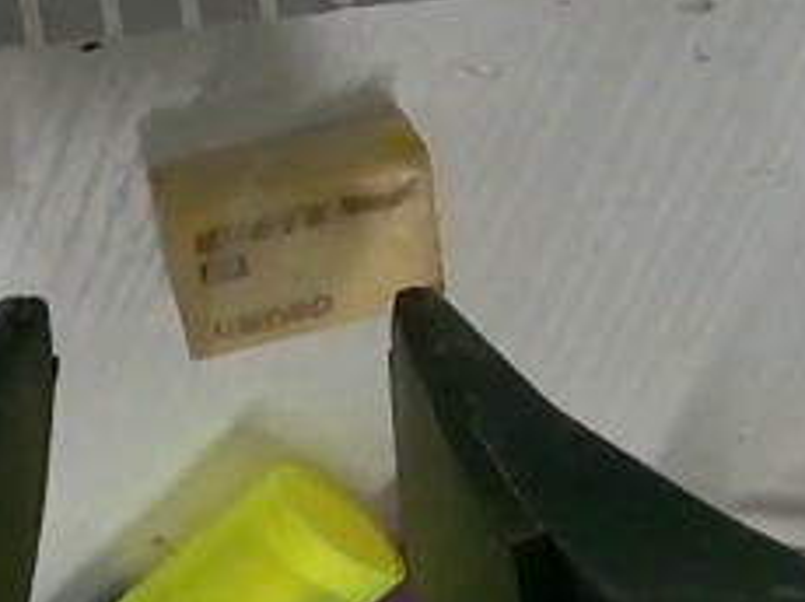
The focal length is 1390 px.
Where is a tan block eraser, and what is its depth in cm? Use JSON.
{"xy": [295, 229], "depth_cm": 16.2}
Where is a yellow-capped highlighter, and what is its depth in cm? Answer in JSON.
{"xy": [257, 586], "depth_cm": 18.4}
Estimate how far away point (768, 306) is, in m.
0.199
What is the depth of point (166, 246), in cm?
16.1
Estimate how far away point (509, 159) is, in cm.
17.7
